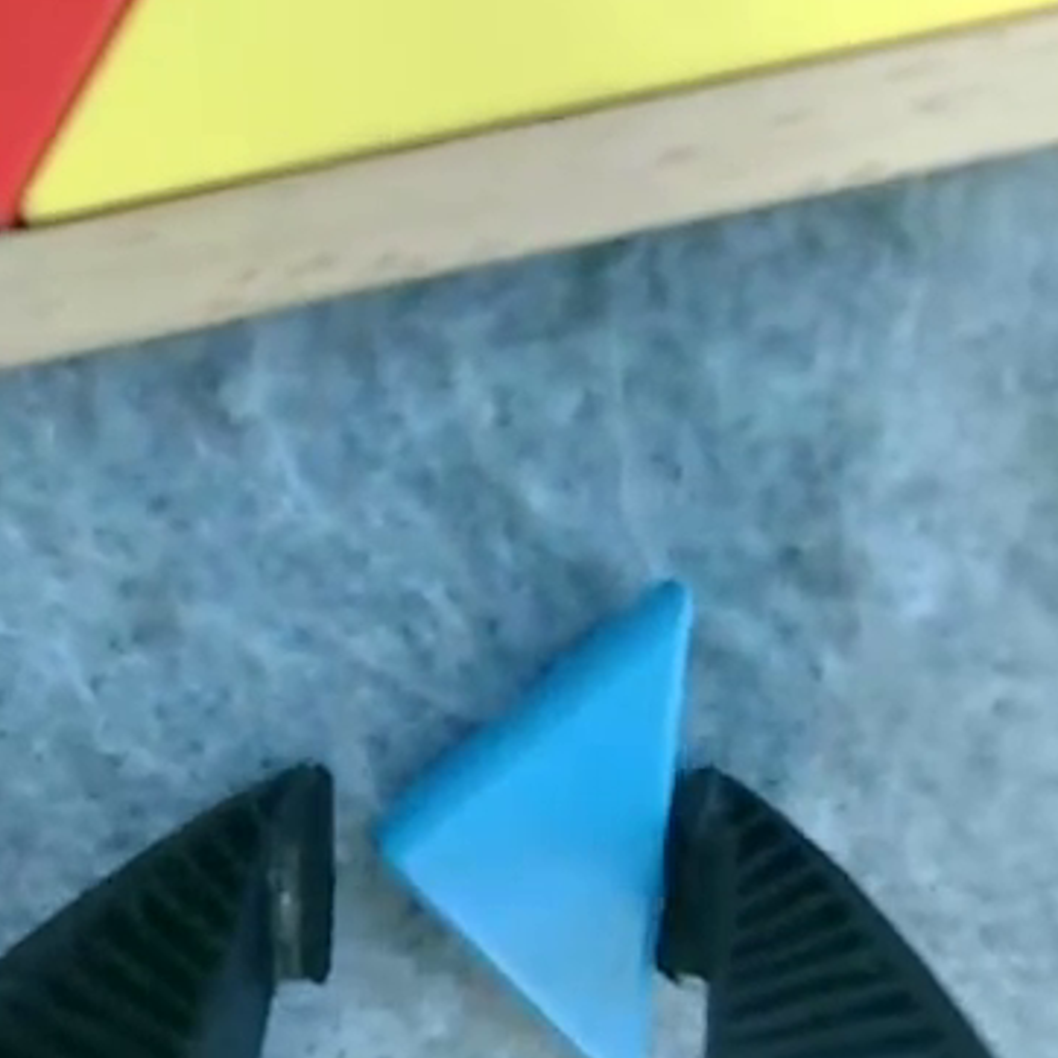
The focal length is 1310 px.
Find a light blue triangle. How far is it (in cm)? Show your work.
Position in the image: (530, 834)
Endpoints: (391, 812), (661, 841)
Apparent span = √((661 − 391)² + (841 − 812)²) = 272 px
Physical span ≈ 2.3 cm
Distance = focal length × physical span / apparent span = 1310 × 2.3 / 272 = 11.1 cm
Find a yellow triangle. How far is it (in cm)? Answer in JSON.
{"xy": [340, 4], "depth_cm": 9.1}
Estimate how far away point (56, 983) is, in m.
0.092
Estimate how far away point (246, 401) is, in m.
0.108
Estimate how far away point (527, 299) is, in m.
0.106
